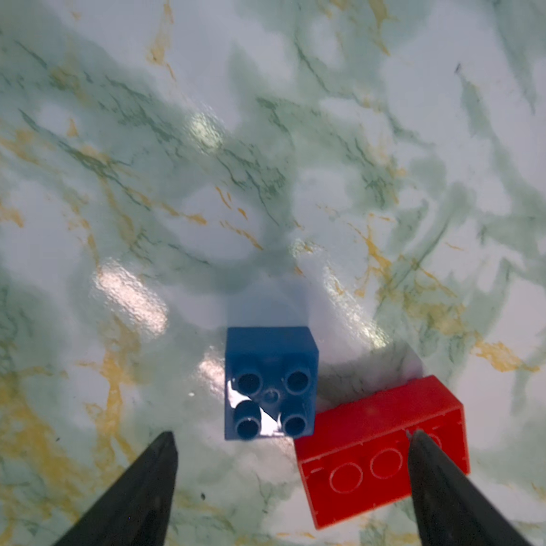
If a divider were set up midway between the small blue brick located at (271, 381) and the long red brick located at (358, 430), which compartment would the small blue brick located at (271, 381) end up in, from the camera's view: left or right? Left
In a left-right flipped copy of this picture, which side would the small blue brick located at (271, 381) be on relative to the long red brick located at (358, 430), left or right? Right
